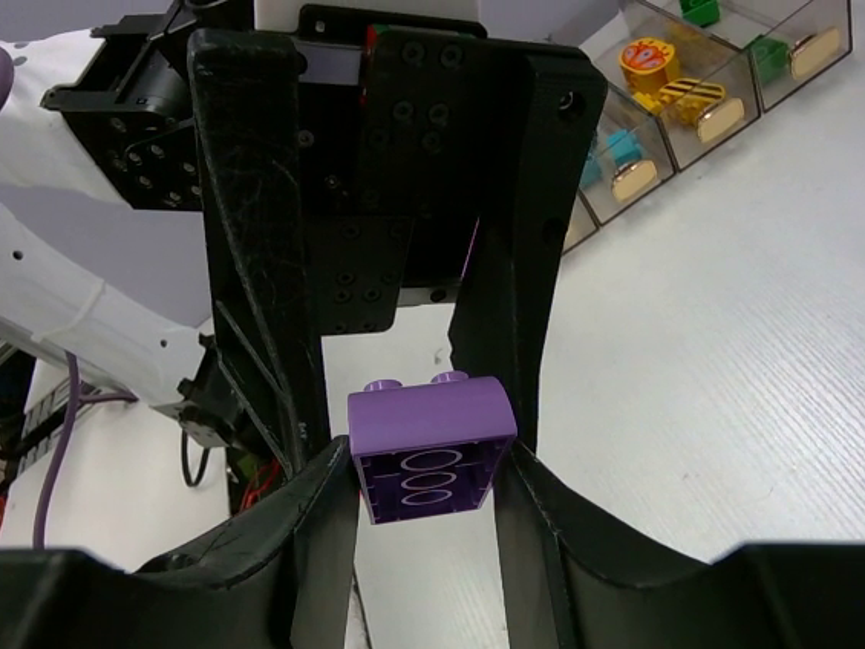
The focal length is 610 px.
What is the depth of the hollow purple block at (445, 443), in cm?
11.7
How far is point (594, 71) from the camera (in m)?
0.153
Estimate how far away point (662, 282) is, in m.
0.469
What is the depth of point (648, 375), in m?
0.436
